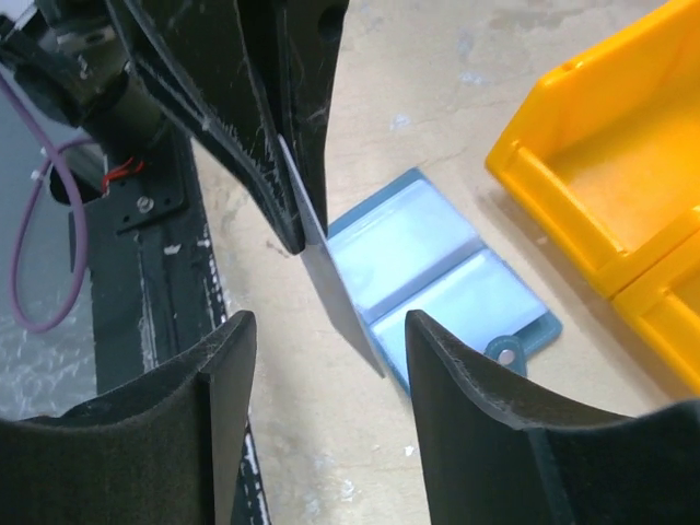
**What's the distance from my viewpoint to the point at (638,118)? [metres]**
0.343 metres

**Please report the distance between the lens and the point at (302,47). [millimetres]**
115 millimetres

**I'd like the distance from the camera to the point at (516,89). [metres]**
0.380 metres

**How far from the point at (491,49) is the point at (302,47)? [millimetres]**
339 millimetres

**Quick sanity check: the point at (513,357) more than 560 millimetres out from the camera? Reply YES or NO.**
NO

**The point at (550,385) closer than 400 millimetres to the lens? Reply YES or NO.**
YES

